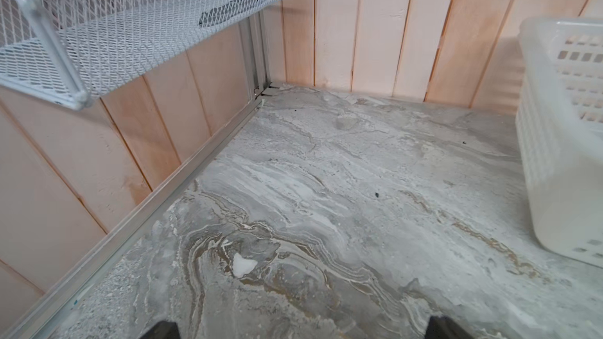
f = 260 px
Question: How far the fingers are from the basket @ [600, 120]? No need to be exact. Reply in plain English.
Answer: Close to 15 inches.

